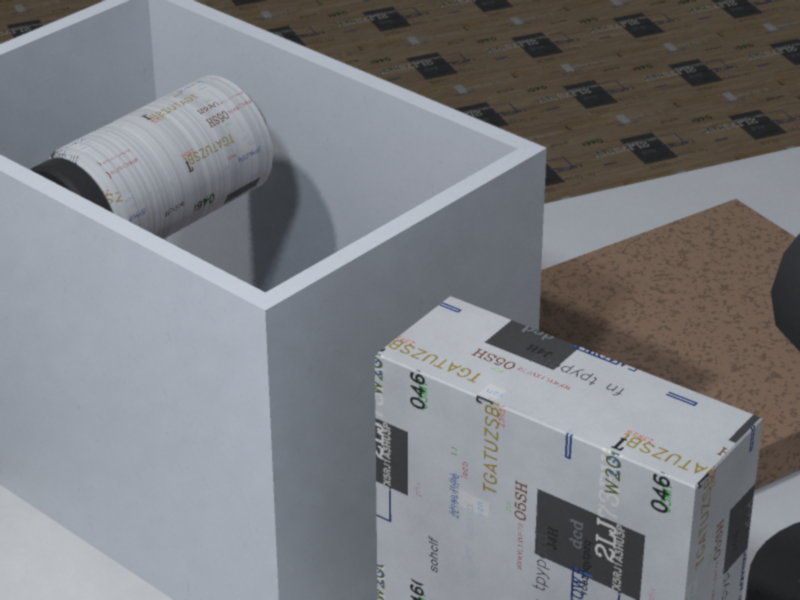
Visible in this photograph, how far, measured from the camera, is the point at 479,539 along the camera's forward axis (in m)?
0.921

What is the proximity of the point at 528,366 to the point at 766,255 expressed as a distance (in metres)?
0.445

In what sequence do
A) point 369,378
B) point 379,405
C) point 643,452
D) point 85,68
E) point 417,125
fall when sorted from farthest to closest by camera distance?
1. point 85,68
2. point 417,125
3. point 369,378
4. point 379,405
5. point 643,452

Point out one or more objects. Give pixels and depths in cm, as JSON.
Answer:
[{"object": "jar", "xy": [170, 157], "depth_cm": 105.3}]

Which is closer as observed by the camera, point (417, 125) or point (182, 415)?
point (182, 415)

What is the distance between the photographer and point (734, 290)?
1.268 meters

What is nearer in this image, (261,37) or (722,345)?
(261,37)

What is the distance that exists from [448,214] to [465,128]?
0.261ft

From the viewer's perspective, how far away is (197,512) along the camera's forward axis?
102.1cm

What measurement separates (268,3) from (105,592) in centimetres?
285.2

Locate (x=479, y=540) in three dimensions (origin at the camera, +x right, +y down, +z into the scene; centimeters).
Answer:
(3.6, 10.9, 92.1)

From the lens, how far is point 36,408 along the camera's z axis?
1.090 meters

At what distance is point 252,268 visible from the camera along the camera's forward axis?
123.2cm

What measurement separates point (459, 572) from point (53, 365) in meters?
0.256

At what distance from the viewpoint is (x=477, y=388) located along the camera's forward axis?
884mm

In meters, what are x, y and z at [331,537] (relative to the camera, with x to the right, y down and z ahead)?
(-0.034, 0.119, 1.017)

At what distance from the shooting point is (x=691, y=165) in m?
3.320

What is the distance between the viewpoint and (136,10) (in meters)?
1.187
